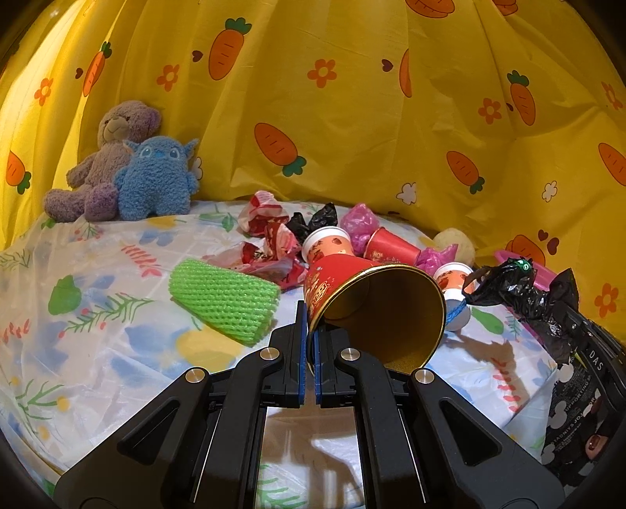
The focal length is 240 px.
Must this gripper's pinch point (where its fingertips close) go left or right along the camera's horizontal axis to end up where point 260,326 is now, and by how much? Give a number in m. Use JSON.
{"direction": "left", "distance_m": 0.044}

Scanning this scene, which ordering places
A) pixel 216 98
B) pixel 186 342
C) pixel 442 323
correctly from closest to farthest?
1. pixel 442 323
2. pixel 186 342
3. pixel 216 98

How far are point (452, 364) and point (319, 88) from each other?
61.0 centimetres

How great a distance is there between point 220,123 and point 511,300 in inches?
22.72

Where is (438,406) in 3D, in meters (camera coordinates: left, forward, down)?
(-0.037, 0.050, 0.045)

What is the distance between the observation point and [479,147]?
544 millimetres

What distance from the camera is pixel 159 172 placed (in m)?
0.398

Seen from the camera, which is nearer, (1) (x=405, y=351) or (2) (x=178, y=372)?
(1) (x=405, y=351)

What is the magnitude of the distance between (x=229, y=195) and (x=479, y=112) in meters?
0.745

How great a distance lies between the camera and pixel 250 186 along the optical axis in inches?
21.07

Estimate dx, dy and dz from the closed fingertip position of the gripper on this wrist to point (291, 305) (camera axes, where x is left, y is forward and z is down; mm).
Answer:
(21, 143, 31)

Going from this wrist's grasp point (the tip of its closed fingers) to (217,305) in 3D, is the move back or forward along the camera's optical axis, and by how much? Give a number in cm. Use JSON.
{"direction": "forward", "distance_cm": 8.0}

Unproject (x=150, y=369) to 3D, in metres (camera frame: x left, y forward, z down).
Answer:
(0.134, 0.149, 0.100)

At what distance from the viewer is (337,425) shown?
0.474ft

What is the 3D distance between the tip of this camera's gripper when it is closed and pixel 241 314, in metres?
0.100

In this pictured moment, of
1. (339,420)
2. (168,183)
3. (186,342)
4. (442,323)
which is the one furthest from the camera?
(168,183)

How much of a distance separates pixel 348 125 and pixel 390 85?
0.143 m

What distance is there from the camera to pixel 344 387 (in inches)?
2.60

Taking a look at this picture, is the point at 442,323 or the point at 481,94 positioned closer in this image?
the point at 442,323

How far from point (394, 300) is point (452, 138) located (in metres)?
0.659

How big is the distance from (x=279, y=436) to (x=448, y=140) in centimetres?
76.2

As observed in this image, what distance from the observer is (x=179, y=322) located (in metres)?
0.207

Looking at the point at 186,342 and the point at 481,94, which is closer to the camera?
the point at 186,342

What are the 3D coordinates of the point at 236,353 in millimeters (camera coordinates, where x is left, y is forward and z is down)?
(66, 194, 94)

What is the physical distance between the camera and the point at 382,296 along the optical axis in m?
0.157

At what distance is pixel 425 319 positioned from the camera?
0.118m

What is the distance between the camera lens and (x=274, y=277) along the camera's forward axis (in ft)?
0.921
